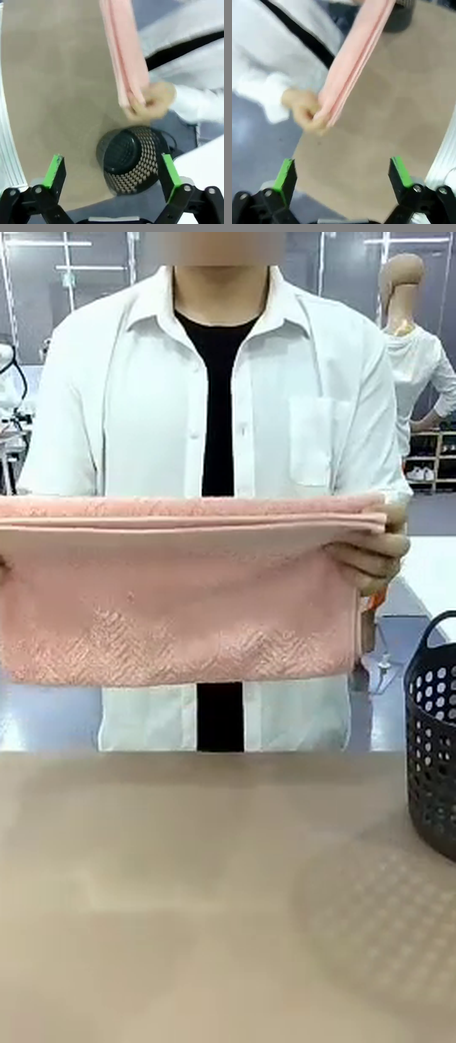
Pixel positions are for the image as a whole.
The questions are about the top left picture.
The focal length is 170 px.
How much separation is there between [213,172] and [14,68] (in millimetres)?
1275

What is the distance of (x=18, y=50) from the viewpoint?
596mm

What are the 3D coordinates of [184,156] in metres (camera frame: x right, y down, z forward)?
(0.402, 0.241, 0.854)

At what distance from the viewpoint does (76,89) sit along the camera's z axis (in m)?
0.671

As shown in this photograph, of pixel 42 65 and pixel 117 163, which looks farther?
pixel 117 163

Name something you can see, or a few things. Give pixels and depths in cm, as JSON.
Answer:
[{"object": "basket", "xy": [130, 158], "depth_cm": 72.4}, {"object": "towel", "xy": [123, 51], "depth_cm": 32.7}]

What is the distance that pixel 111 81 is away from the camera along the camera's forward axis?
0.718 m

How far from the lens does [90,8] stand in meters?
0.693

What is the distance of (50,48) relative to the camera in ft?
2.099

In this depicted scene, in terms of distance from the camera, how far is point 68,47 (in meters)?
0.663

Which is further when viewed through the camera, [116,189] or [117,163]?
[117,163]

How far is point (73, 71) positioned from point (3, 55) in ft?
1.034

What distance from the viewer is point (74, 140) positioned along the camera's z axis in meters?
0.665

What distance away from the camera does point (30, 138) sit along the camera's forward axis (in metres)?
0.609

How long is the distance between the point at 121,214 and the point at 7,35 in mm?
1911

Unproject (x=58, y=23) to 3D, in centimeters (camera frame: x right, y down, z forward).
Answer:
(-23.0, -39.1, 64.9)

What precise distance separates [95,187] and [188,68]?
60.6 cm
